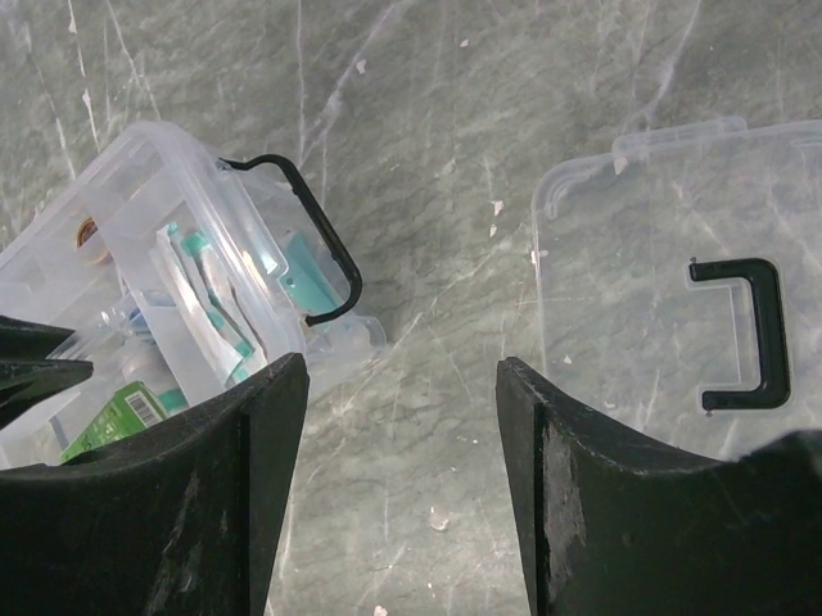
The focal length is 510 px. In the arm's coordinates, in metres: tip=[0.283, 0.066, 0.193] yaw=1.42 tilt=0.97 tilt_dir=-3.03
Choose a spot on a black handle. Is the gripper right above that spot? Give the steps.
Black handle: at (769, 336)
Spot straight below the gripper: (515, 343)
Offset right in the picture: about 0.135 m
Offset up in the picture: about 0.006 m
Picture right, in the arm's axes = (cos(yaw), sin(yaw)) = (cos(1.42), sin(1.42)) = (0.150, 0.989)
Picture up, in the arm's axes = (-sin(yaw), cos(yaw)) = (-0.989, 0.150)
Move = offset right * picture right + offset up * picture up = 0.135 * (0.150, 0.989) + 0.006 * (-0.989, 0.150) = (0.014, 0.134) m
Target = tip + move = (0.283, 0.066) + (0.014, 0.134) = (0.297, 0.200) m
Distance to move = sqrt(0.014^2 + 0.134^2) = 0.135 m
Lined up (within 0.02 m)? 0.135 >= 0.02, so no
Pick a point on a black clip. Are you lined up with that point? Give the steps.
Black clip: at (324, 225)
Spot straight below the gripper: (515, 343)
Offset right in the picture: about -0.095 m
Offset up in the picture: about 0.067 m
Picture right, in the arm's axes = (cos(yaw), sin(yaw)) = (cos(1.42), sin(1.42)) = (0.150, 0.989)
Picture up, in the arm's axes = (-sin(yaw), cos(yaw)) = (-0.989, 0.150)
Move = offset right * picture right + offset up * picture up = -0.095 * (0.150, 0.989) + 0.067 * (-0.989, 0.150) = (-0.081, -0.084) m
Target = tip + move = (0.283, 0.066) + (-0.081, -0.084) = (0.202, -0.018) m
Distance to move = sqrt((-0.081)^2 + (-0.084)^2) = 0.117 m
Lined up (within 0.02 m)? 0.117 >= 0.02, so no
